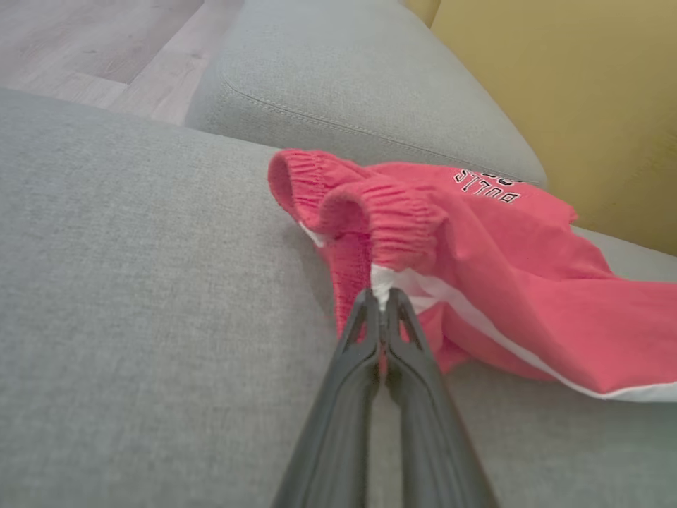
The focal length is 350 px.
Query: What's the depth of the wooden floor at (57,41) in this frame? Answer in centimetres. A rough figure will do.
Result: It's roughly 106 centimeters from the lens.
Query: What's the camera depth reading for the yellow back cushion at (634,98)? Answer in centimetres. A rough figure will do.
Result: 48 centimeters.
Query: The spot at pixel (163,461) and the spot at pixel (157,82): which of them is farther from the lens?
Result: The spot at pixel (157,82) is further.
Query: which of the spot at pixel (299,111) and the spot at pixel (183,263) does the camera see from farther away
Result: The farther one is the spot at pixel (299,111).
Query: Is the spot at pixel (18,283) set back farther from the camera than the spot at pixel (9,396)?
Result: Yep
